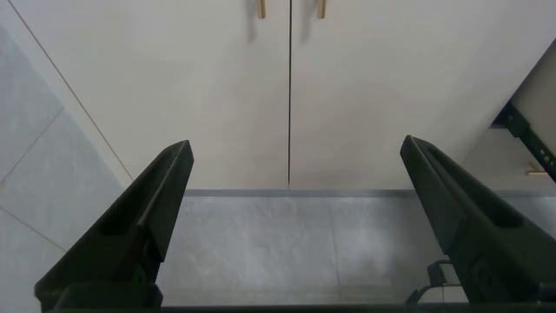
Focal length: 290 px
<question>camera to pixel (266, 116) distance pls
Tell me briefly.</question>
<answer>Maybe 53.3 cm.</answer>
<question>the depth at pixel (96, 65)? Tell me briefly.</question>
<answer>It's about 44.5 cm away.</answer>
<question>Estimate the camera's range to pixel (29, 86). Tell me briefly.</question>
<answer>I'd say 44.2 cm.</answer>
